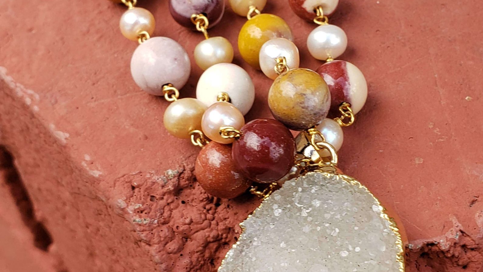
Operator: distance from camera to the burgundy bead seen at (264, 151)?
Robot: about 0.17 m
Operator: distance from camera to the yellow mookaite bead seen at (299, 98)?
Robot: about 0.17 m
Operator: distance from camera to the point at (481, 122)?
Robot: about 0.18 m
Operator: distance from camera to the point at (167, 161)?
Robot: about 0.18 m
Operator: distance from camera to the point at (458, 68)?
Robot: about 0.19 m
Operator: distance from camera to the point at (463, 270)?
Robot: about 0.18 m
